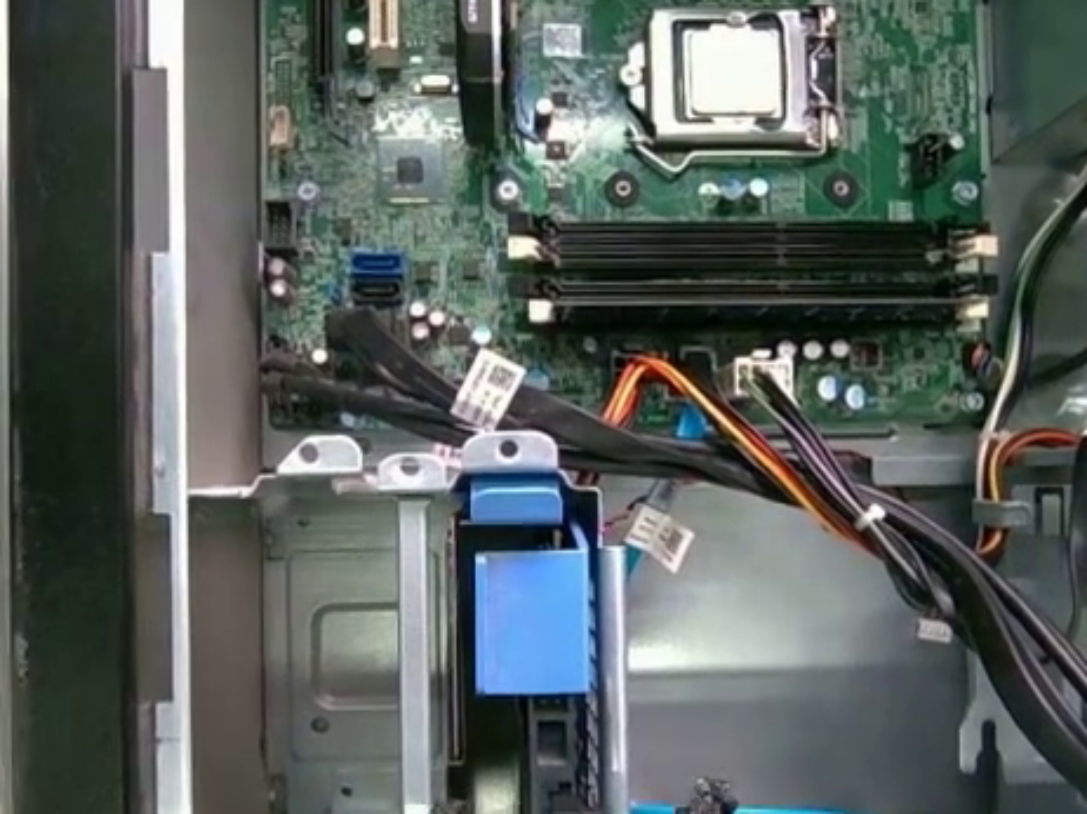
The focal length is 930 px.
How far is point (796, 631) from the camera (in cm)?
33.1
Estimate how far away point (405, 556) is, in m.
0.171
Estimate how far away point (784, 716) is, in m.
0.330
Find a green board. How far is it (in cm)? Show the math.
Location: (907, 29)
Endpoints: (267, 164), (979, 164)
Apparent size = 979 - 267 = 712 px
Physical size ~ 24.3 cm
Depth = focal length * physical size / apparent size = 930 * 24.3 / 712 = 31.7 cm
